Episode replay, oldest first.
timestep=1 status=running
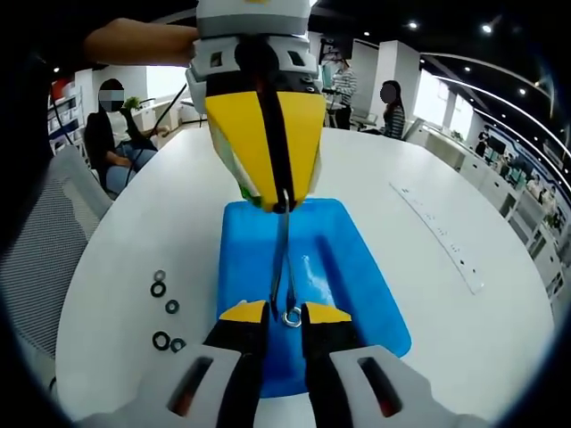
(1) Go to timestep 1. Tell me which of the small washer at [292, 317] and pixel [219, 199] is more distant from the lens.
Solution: Pixel [219, 199].
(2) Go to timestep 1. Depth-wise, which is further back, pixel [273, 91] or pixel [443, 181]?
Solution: Pixel [443, 181].
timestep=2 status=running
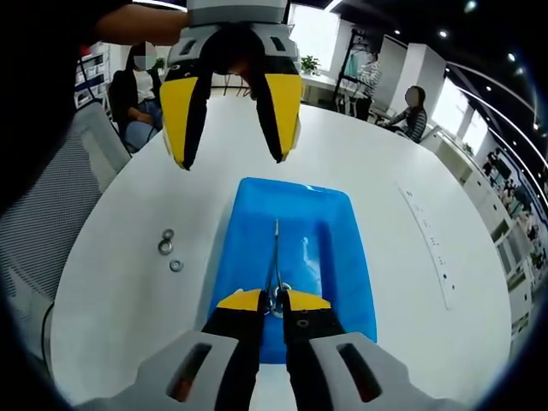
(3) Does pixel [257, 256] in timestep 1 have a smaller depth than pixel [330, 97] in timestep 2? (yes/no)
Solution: Yes.
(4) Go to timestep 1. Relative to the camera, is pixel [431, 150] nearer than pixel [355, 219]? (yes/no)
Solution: No.
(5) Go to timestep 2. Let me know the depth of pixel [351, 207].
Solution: Approx. 183 mm.
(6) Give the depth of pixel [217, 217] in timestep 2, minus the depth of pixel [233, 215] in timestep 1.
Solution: 36 mm.
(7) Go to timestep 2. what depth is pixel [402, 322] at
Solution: Approx. 145 mm.
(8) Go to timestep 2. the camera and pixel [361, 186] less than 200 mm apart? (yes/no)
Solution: No.
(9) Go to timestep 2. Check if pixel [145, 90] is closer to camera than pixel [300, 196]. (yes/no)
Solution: No.
